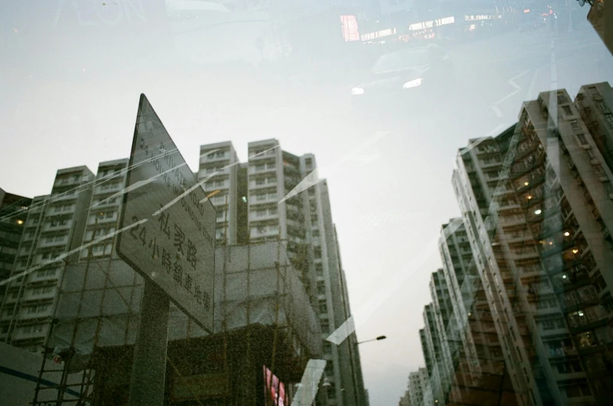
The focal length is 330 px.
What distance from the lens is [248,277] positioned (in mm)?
8452

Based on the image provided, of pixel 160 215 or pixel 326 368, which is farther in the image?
pixel 326 368

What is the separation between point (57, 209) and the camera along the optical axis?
4171 cm

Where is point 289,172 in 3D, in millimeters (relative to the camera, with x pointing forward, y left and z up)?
(44444, 2385, 4145)

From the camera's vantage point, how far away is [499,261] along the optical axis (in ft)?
103

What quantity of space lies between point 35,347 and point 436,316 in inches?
2638

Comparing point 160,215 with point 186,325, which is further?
point 186,325

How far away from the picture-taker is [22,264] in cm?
4202

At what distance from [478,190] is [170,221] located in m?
41.9

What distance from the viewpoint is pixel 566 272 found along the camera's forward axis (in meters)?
26.0

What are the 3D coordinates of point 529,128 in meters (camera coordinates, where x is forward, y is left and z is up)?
(28.57, -19.56, 6.54)

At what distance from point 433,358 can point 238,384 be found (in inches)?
3015

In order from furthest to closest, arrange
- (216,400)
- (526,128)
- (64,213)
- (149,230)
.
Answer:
(64,213)
(526,128)
(216,400)
(149,230)

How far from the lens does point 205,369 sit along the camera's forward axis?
7045 millimetres

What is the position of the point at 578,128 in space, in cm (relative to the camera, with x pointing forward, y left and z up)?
(2343, -1961, 536)

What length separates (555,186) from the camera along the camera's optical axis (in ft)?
85.9

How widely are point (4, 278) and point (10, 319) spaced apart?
41.1 feet

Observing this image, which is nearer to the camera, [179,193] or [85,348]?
[179,193]

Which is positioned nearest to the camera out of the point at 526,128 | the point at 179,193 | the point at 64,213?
the point at 179,193

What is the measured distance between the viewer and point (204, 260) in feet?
7.36

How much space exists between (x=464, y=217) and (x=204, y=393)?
43091mm

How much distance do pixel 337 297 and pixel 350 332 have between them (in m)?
4.21

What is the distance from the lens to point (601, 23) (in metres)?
3.24
